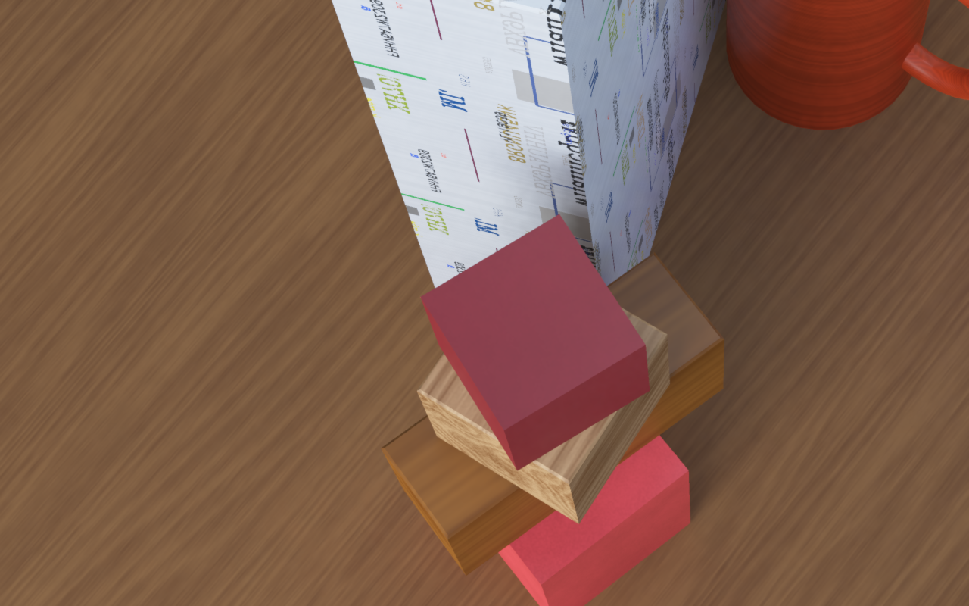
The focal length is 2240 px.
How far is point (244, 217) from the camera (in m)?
0.78
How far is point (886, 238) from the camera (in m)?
0.75
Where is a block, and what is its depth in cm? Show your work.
Position in the image: (538, 342)
Edge pixels: (464, 386), (613, 296)
Apparent span = sqrt((613 - 464)^2 + (386 - 296)^2) = 174 px
True span: about 4.4 cm
Depth = focal length * true span / apparent span = 2240 * 4.4 / 174 = 56.6 cm
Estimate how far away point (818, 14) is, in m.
0.68
